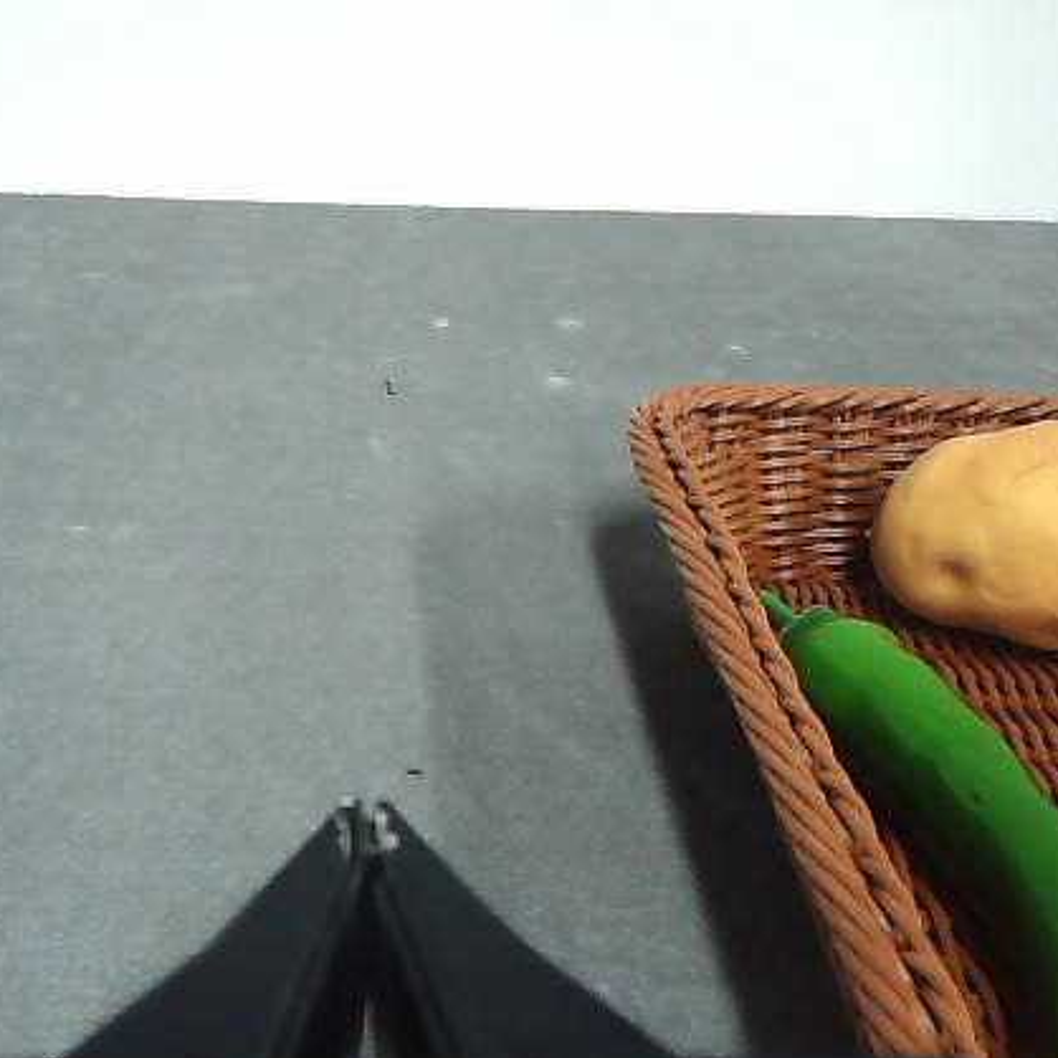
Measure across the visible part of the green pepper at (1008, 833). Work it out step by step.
Actual span ≈ 2.7 cm
Edge pixels: (942, 878), (1054, 804)
Apparent span = sqrt((1054 - 942)^2 + (878 - 804)^2) = 134 px
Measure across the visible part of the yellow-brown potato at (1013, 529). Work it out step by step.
Actual span ≈ 5.9 cm
Edge pixels: (1013, 429), (1013, 639)
Apparent span = 639 - 429 = 210 px
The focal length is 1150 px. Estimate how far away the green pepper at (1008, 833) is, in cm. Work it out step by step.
Distance = focal length * actual span / apparent span = 1150 * 2.7 / 134 = 23.2 cm
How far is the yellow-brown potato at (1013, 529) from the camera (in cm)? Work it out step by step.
Distance = focal length * actual span / apparent span = 1150 * 5.9 / 210 = 32.3 cm
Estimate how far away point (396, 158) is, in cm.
71.1
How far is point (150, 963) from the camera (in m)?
0.25
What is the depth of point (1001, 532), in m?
0.31
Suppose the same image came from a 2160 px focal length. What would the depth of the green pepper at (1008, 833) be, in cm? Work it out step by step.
Distance = focal length * actual span / apparent span = 2160 * 2.7 / 134 = 43.5 cm
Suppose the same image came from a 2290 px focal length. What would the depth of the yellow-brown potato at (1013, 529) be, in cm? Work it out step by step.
Distance = focal length * actual span / apparent span = 2290 * 5.9 / 210 = 64.3 cm
